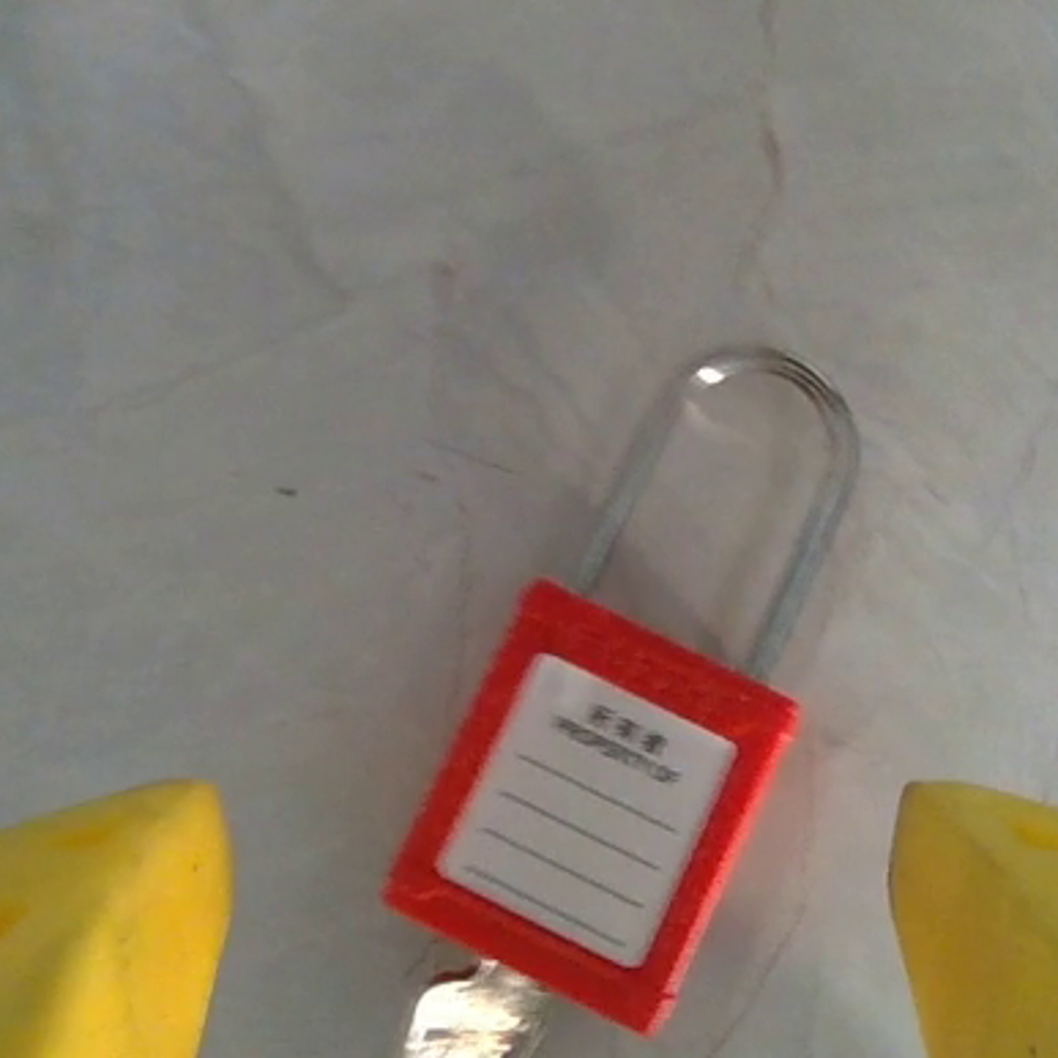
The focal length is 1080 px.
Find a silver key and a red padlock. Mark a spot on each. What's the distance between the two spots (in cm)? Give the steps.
Silver key: at (455, 1032), depth: about 14.7 cm
Red padlock: at (594, 805), depth: about 13.3 cm
Gap across the image: about 4.1 cm
Depth gap = 14.7 - 13.3 = 1.4 cm
Distance = sqrt(gap across the image^2 + depth gap^2) = sqrt(4.1^2 + 1.4^2) = 4.3 cm
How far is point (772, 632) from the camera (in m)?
0.156
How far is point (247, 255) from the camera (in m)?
0.164
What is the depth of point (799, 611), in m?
0.156
